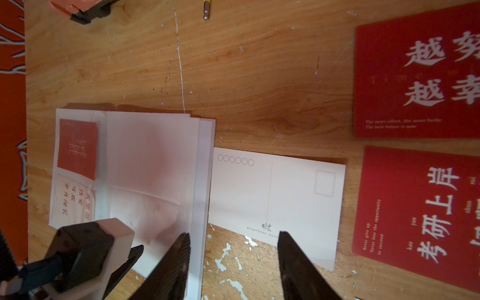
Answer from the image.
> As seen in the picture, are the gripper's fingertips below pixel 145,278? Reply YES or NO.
NO.
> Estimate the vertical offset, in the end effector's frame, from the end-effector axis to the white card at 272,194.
Down: 1.5 inches.
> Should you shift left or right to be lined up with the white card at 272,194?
Right.
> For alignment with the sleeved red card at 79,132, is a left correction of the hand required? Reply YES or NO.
YES.
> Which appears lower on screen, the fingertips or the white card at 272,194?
The fingertips.
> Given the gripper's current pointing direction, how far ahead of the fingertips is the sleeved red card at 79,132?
9.0 inches.
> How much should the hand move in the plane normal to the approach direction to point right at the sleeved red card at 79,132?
Left: 11.6 inches / down: 1.2 inches.
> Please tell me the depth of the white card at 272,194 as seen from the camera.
7.2 inches.
